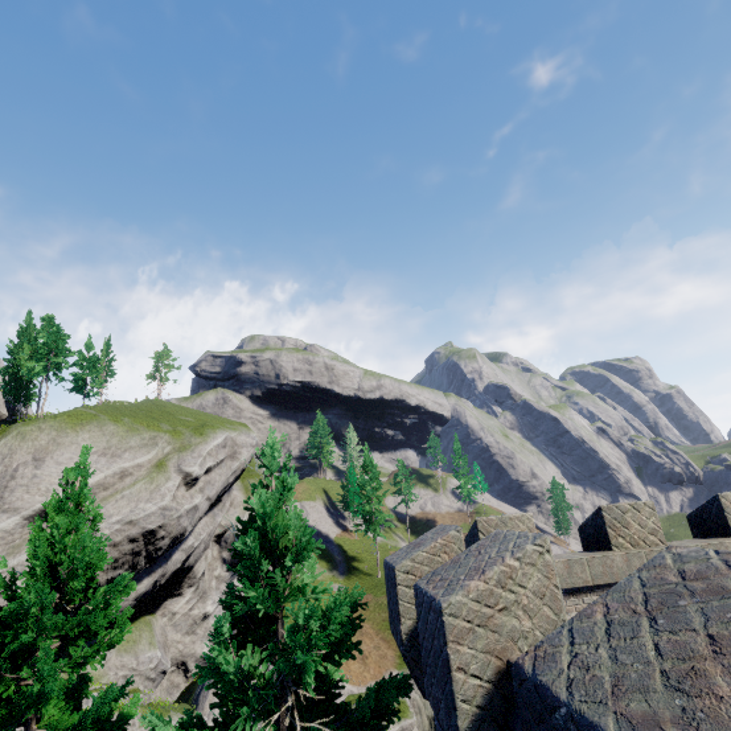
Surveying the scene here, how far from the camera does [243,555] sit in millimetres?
7860

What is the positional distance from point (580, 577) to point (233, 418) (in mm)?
75266

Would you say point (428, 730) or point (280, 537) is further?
point (428, 730)

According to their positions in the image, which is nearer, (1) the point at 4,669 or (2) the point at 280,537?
(2) the point at 280,537

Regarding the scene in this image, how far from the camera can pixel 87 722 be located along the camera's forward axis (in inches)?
335

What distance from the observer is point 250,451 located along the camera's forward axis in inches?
1912

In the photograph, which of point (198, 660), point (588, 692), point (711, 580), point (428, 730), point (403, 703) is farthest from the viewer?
point (198, 660)

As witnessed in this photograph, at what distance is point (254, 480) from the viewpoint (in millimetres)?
55960

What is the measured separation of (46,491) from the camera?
103 ft

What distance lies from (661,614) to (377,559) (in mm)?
58191

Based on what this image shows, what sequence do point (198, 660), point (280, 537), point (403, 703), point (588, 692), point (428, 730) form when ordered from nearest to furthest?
point (588, 692), point (280, 537), point (403, 703), point (428, 730), point (198, 660)

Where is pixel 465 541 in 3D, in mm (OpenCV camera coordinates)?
(2436, 4317, 10565)

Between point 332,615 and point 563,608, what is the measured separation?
4.12m

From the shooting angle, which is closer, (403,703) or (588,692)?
(588,692)

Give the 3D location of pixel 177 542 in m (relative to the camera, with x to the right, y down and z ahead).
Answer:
(-15.81, 14.90, 35.56)

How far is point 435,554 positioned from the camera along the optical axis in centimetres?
708

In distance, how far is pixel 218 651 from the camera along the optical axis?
21.7 ft

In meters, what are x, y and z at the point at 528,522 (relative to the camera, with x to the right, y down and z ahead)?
(3.69, 3.60, 9.86)

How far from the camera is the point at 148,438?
3923 cm

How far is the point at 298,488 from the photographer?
6815 centimetres

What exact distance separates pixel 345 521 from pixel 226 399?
31077 mm

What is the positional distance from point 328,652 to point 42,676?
5.84m

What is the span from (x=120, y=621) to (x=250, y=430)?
41926 millimetres
